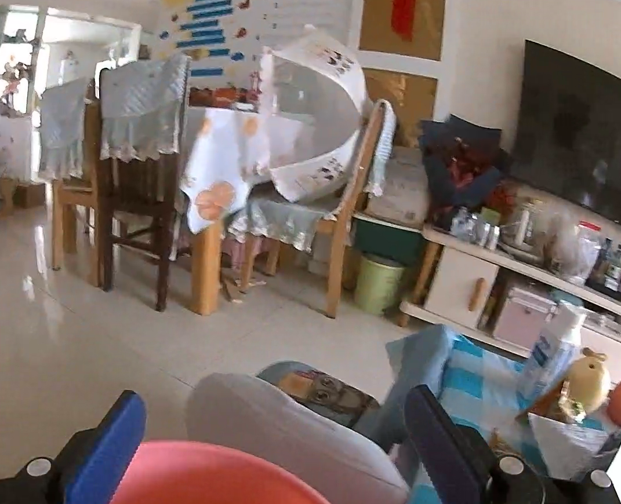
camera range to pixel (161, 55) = 7.0 ft
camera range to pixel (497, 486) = 0.2 ft
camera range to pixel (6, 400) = 2.2 ft
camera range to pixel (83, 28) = 9.9 ft
